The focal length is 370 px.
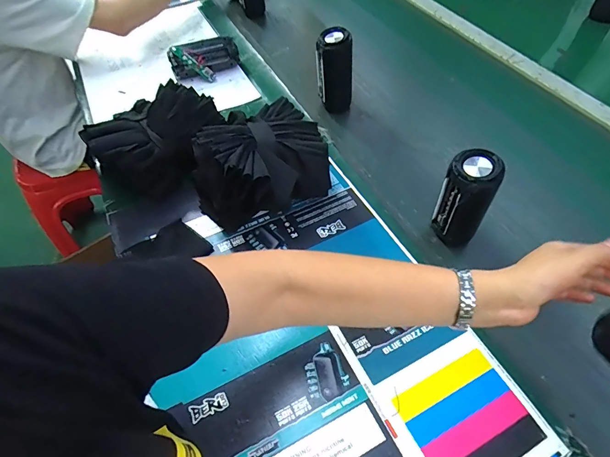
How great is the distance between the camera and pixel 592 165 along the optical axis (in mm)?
613

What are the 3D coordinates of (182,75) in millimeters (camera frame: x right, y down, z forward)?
(-248, -310, 740)

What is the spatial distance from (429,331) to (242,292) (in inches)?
10.85

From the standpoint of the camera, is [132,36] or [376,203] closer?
[376,203]

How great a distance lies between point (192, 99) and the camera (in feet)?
1.79

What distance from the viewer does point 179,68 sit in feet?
2.39

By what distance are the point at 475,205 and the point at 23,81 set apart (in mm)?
885

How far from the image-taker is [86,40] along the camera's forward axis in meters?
0.72

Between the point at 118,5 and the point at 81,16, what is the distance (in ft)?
0.23

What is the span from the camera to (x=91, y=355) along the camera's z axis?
182 mm

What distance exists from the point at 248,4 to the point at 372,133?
474mm

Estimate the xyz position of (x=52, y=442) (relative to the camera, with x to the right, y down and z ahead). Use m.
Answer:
(-0.107, 0.091, 0.155)

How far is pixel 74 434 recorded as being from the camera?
0.535 feet

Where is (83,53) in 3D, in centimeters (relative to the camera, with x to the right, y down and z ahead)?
(-46.1, -36.5, 76.3)

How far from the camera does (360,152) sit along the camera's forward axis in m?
0.68

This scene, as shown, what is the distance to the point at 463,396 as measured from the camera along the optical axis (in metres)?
0.41

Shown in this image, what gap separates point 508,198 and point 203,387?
1.751 feet

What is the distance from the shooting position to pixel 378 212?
22.12 inches

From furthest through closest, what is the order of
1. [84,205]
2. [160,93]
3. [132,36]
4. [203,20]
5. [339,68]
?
[84,205] > [203,20] > [132,36] > [339,68] > [160,93]

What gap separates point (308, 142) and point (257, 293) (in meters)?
0.27

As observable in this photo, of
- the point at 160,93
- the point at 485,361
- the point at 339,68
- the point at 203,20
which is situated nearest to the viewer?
the point at 485,361

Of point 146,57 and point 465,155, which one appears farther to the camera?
point 146,57
